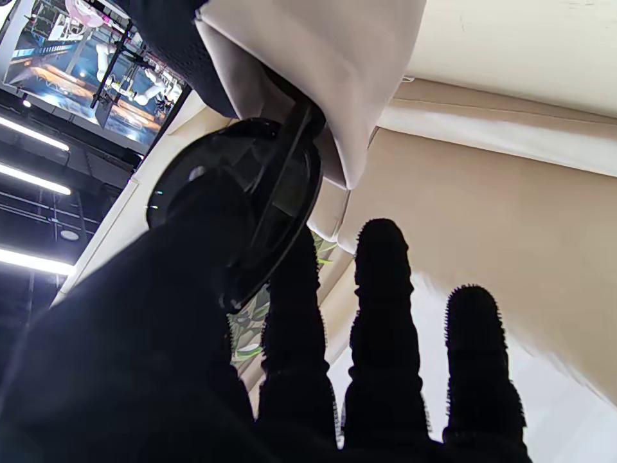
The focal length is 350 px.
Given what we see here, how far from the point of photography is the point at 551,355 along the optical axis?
0.34 meters

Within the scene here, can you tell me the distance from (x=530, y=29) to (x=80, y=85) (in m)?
4.25

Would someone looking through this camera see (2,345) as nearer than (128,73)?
Yes

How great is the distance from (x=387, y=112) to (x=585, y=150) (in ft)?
0.96

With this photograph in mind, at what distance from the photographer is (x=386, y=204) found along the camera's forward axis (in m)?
0.53

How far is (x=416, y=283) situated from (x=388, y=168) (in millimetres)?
193

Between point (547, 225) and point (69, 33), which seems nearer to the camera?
point (547, 225)

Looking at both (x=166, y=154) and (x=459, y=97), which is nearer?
(x=459, y=97)

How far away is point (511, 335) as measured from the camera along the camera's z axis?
0.37 m

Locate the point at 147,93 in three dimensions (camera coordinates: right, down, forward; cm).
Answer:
(-163.9, -140.3, 362.9)

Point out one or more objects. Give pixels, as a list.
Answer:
- pouch (321, 70)
- glasses (248, 158)

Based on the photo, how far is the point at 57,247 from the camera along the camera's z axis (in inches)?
151.57

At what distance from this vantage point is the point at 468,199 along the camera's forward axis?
459 millimetres

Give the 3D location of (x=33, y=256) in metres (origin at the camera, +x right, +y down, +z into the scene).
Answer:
(-2.675, 0.249, 3.444)

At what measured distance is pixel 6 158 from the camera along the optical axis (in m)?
3.95

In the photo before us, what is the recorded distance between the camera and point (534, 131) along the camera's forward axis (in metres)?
0.44

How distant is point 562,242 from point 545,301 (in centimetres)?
6.9

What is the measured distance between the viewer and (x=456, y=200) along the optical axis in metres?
0.47
